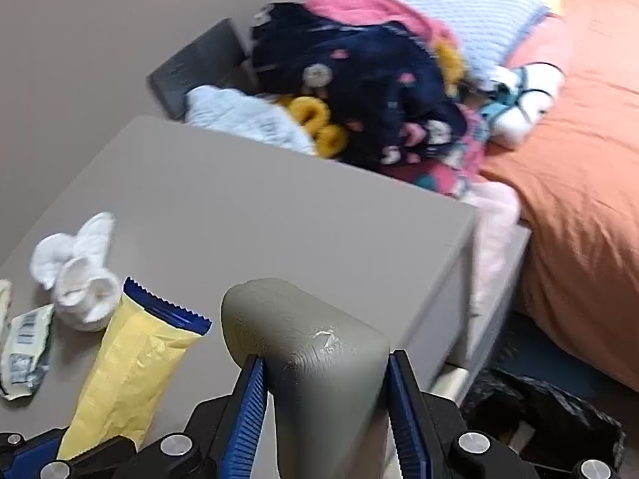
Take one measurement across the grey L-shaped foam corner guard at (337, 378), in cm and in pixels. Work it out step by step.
Actual span ≈ 3.5 cm
Endpoints: (273, 404), (387, 358)
Span in the image = sqrt((387 - 273)^2 + (404 - 358)^2) = 123 px
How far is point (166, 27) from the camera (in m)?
0.506
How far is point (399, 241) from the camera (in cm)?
29.0
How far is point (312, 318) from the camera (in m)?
0.117
